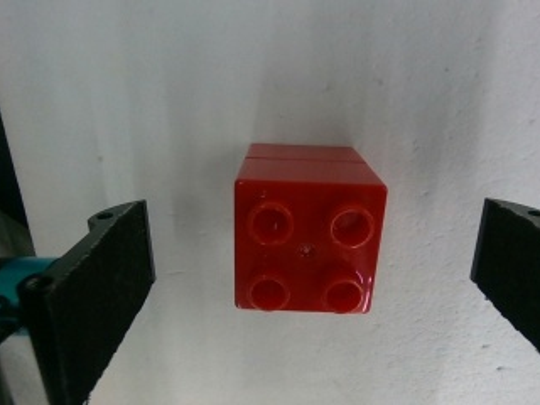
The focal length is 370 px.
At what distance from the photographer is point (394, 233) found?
4.82 inches

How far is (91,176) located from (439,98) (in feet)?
0.36

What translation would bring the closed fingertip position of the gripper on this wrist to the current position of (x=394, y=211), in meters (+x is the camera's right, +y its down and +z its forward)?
(0.031, -0.003, 0.008)

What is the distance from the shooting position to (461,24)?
0.10m

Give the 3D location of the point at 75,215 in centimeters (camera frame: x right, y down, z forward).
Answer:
(-6.3, 0.4, 11.9)

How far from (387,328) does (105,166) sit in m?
0.11

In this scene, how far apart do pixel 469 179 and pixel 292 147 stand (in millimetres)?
58

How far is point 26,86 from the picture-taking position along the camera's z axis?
105 mm

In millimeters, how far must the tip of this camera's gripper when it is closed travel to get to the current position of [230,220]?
24

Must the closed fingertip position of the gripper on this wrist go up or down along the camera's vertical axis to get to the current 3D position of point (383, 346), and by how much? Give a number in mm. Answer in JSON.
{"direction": "down", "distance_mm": 48}

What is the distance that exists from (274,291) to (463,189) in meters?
0.08

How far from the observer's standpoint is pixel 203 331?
0.14m

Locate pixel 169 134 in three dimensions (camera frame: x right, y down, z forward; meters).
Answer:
(-0.030, -0.021, 0.110)

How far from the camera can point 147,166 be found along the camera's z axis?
0.373ft

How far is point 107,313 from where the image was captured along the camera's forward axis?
7.6 centimetres

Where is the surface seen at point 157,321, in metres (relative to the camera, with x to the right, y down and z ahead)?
(-0.041, 0.043, 0.133)

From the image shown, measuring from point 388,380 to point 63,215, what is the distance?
0.13m

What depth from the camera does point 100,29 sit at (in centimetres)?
10.0

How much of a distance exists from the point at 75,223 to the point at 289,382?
0.10 meters

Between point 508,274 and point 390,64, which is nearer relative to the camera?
point 508,274

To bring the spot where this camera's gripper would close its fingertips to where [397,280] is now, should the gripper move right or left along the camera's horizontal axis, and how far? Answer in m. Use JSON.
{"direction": "right", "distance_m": 0.035}

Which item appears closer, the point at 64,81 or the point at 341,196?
the point at 341,196

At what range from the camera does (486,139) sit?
0.368 ft

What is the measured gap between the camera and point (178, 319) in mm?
133

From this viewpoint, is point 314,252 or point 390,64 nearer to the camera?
point 314,252
